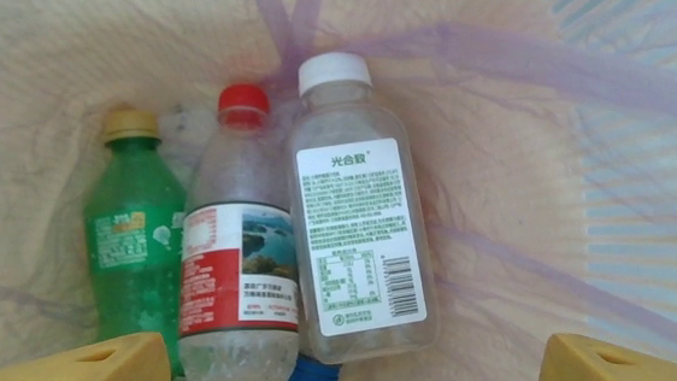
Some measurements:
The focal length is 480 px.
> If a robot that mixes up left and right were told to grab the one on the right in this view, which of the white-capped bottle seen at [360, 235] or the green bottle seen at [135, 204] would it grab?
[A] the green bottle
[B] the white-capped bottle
[A]
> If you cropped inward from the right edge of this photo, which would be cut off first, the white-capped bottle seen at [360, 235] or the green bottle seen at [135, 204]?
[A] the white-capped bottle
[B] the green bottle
[A]
